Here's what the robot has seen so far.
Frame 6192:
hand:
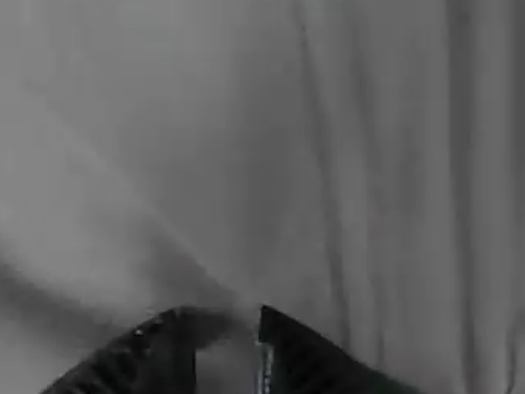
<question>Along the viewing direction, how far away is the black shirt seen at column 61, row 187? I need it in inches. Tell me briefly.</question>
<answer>Approximately 5.3 inches.</answer>
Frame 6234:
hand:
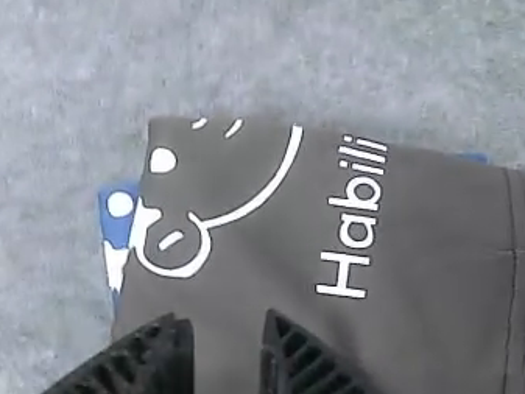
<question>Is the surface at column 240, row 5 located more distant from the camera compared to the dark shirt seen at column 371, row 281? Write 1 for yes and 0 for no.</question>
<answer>1</answer>
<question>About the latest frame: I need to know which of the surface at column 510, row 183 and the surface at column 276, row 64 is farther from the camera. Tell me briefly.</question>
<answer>The surface at column 276, row 64, by depth.</answer>
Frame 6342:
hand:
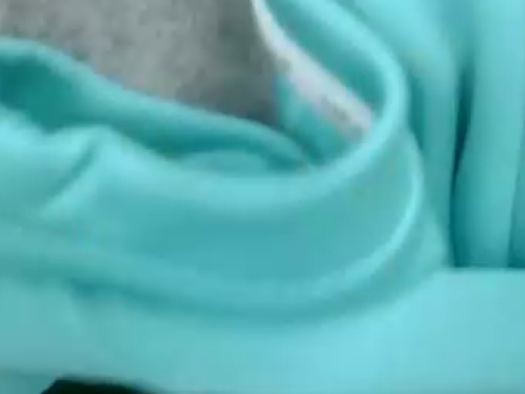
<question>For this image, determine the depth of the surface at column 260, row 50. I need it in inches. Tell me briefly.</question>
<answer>Somewhere near 4.8 inches.</answer>
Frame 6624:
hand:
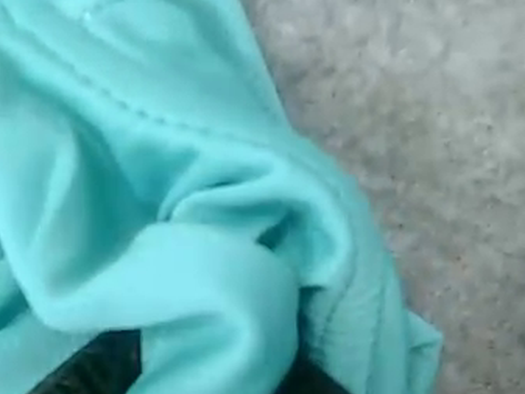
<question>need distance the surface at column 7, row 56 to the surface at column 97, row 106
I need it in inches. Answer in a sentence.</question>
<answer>I get 0.6 inches.</answer>
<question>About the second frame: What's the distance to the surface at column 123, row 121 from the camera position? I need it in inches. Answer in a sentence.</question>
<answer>I'd say 12.9 inches.</answer>
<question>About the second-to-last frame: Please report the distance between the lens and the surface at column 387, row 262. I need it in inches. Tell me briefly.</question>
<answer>Around 4.1 inches.</answer>
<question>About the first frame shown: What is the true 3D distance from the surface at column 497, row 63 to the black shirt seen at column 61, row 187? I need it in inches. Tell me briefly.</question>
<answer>~3.4 inches</answer>
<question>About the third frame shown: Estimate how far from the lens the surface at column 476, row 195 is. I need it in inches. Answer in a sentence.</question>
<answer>The depth is 4.5 inches.</answer>
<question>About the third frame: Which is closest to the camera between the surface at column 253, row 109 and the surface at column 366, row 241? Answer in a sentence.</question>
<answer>The surface at column 366, row 241 is closest.</answer>
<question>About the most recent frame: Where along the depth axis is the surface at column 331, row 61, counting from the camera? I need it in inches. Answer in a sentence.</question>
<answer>The camera is 4.6 inches from the surface at column 331, row 61.</answer>
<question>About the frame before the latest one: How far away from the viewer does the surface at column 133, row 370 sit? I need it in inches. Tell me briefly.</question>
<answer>Approximately 4.0 inches.</answer>
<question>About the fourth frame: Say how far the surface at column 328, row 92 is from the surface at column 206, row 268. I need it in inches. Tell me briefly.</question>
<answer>About 1.5 inches apart.</answer>
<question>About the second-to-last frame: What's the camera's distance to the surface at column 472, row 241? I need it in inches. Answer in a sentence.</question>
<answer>That's 4.6 inches.</answer>
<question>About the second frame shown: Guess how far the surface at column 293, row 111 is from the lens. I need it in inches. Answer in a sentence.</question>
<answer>It's roughly 13.4 inches from the lens.</answer>
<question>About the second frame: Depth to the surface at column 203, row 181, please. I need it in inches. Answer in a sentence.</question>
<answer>It's roughly 10.9 inches from the lens.</answer>
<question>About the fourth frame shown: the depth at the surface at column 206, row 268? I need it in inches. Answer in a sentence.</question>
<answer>The surface at column 206, row 268 sits about 3.8 inches away.</answer>
